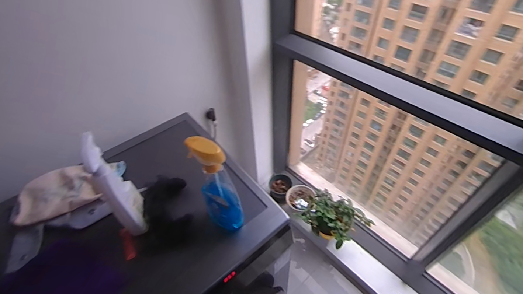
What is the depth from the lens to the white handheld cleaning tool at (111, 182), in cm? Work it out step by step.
Edge pixels: (81, 135), (147, 230)
Physical size across the view ≈ 24.2 cm
Size in pixels = √((147 - 81)² + (230 - 135)²) = 116 px
Focal length ≈ 270 px
Depth = focal length · physical size / size in pixels = 270 · 24.2 / 116 = 56.3 cm
